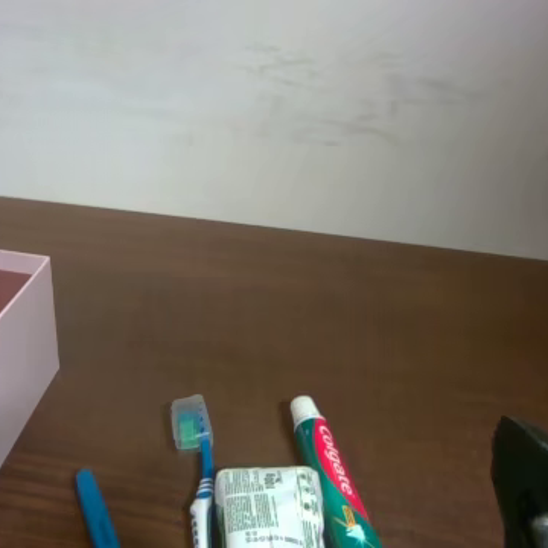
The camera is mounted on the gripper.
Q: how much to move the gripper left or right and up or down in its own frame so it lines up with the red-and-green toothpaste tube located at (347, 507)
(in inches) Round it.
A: right 3 in; down 6 in
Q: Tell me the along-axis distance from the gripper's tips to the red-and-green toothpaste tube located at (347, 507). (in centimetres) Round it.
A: 11 cm
